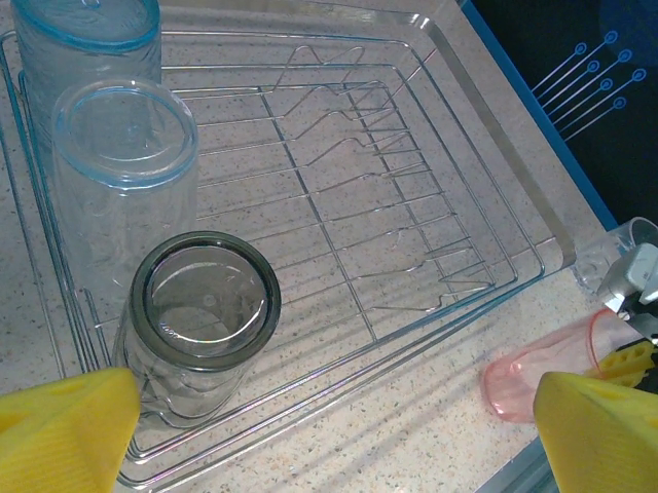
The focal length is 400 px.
In this image, the depth of the blue cup located at (87, 31) is roughly 19.2cm.
The distance from the camera to point (137, 292) is 15.2cm.
In this photo, of point (270, 243) and point (574, 410), the one closer to the camera is point (574, 410).
Taking depth into account, point (604, 128) and the blue cup located at (87, 31) are 72.3cm apart.
